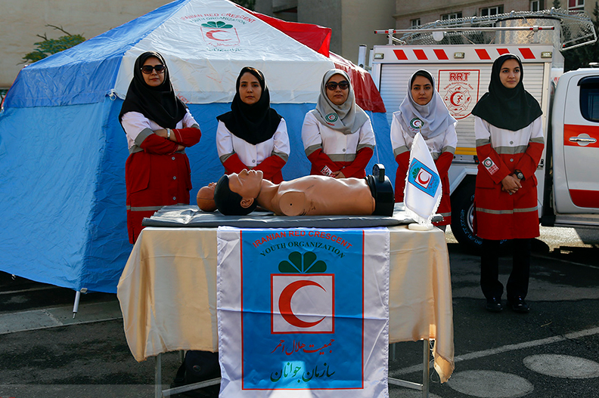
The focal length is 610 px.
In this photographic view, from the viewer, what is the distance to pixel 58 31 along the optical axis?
26.0 m

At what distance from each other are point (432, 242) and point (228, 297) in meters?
1.07

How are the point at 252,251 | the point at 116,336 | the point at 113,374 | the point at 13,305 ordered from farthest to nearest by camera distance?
the point at 13,305 → the point at 116,336 → the point at 113,374 → the point at 252,251

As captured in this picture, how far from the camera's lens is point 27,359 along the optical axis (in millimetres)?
4160

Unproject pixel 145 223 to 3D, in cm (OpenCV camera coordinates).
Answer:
(-80, 13, 321)

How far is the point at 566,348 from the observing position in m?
4.30

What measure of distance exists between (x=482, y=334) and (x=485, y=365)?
0.59 metres

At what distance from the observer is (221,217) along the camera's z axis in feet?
10.9

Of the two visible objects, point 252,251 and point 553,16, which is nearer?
point 252,251

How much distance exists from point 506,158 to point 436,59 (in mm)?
2719

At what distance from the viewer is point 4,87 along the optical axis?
83.9 ft

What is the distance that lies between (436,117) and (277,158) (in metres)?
1.46

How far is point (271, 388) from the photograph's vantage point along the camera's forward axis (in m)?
3.15

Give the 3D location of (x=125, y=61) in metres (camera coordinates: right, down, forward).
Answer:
(-1.52, -1.20, 5.34)

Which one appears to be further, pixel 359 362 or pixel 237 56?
pixel 237 56

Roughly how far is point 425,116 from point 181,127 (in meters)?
2.08

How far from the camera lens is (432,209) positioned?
3.15 m

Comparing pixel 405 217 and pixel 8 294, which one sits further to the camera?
pixel 8 294

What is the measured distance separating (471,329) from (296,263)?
218 cm

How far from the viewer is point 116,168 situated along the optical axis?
5363 mm

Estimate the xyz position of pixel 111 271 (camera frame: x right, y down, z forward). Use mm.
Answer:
(-1605, 619, 5255)

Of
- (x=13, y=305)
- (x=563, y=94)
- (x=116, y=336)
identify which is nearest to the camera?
(x=116, y=336)

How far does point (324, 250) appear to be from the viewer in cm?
307
